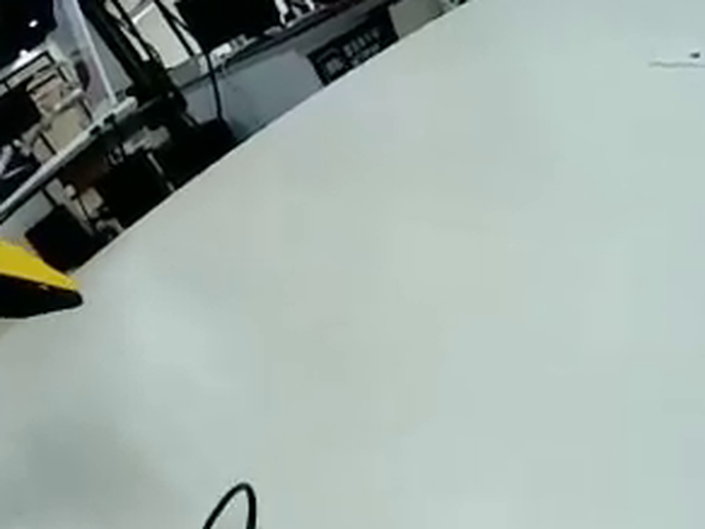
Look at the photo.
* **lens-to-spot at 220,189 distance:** 49.0 centimeters
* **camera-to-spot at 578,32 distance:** 45.2 centimeters
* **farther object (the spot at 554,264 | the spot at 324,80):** The spot at 324,80
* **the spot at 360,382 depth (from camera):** 18.7 centimeters
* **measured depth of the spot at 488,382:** 16.2 centimeters
